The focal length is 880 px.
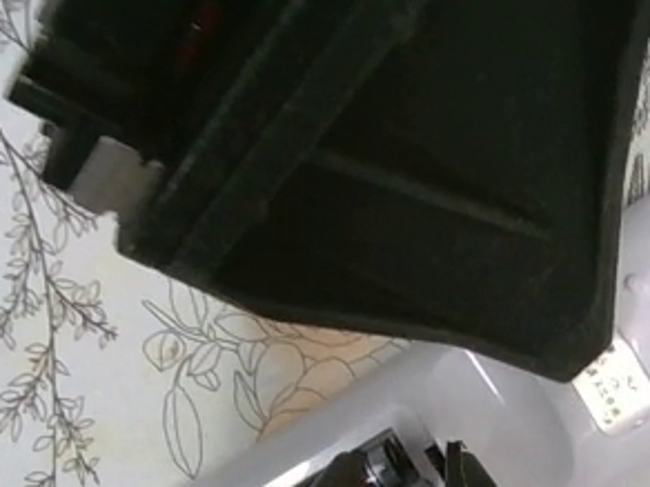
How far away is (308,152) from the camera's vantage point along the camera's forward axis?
0.094m

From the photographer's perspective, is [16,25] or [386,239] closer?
[386,239]

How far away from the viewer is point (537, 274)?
130 millimetres

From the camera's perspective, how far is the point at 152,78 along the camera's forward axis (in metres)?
0.092

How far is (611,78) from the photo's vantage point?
106 mm

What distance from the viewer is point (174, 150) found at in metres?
0.095

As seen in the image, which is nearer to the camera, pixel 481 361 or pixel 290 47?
pixel 290 47

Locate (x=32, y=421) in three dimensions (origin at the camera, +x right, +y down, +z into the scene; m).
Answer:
(-0.067, 0.041, 0.204)

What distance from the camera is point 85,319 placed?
0.205m

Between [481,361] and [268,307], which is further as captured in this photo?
[481,361]

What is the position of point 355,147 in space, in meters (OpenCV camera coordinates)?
(0.004, -0.011, 0.102)

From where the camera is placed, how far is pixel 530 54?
10.5 centimetres

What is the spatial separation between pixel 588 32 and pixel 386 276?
0.041 metres

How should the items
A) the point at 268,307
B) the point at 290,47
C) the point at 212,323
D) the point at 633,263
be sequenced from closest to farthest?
1. the point at 290,47
2. the point at 268,307
3. the point at 633,263
4. the point at 212,323

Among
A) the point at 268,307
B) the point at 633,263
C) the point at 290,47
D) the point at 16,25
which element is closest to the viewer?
the point at 290,47

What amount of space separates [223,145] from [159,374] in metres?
0.116

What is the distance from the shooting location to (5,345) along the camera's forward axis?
0.209m

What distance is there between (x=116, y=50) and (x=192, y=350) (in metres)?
0.117

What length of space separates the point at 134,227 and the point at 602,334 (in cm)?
8.2

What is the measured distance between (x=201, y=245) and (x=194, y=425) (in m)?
0.104

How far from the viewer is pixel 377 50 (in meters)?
0.087

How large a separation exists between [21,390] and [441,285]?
0.397ft

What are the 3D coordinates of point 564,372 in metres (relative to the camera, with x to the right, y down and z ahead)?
(0.041, 0.022, 0.147)
